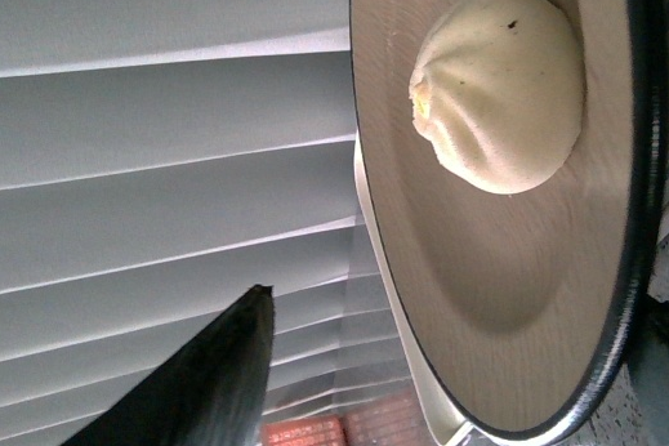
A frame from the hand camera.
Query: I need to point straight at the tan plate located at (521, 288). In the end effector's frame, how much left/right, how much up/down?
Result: 3.5 cm to the right / 4.5 cm down
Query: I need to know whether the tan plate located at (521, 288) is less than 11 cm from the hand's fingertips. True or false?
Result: true
